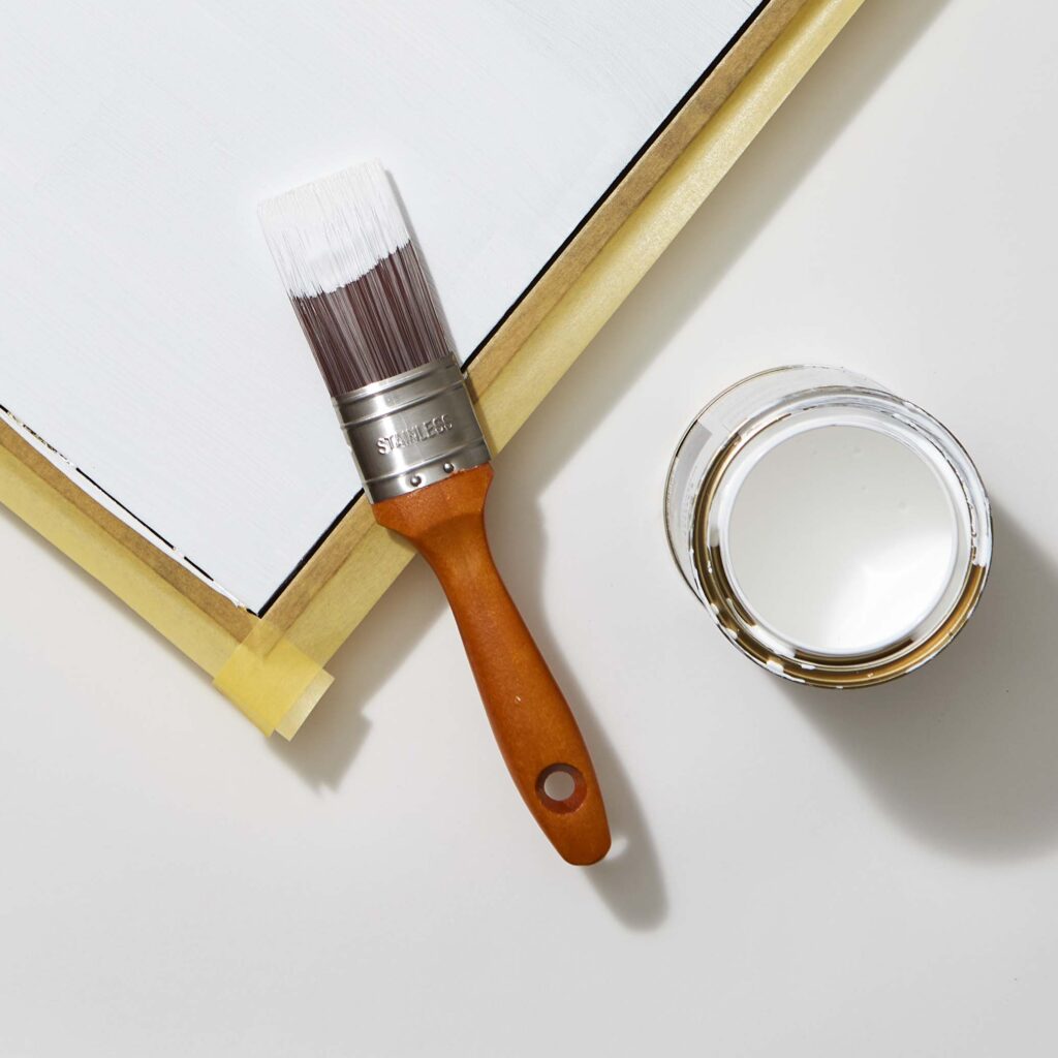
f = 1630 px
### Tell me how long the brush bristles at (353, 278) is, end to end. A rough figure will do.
6 cm

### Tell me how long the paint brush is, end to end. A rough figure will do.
22 cm

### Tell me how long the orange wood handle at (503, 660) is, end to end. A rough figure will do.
12 cm

